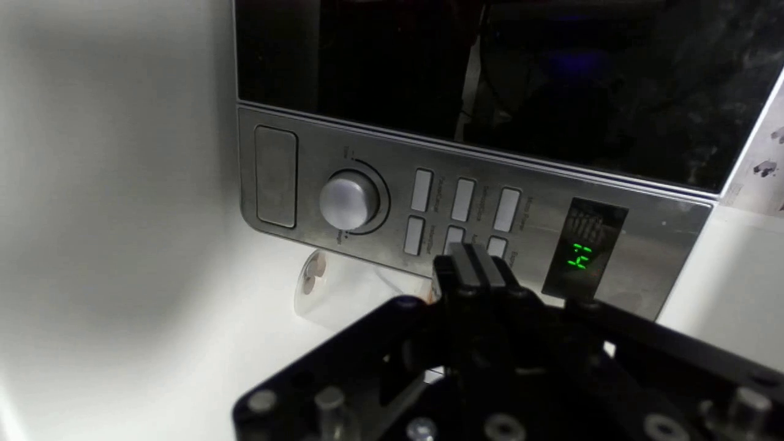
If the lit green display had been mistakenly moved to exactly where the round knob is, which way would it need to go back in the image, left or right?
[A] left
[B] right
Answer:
[B]
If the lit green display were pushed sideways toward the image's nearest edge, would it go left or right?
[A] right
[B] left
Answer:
[A]
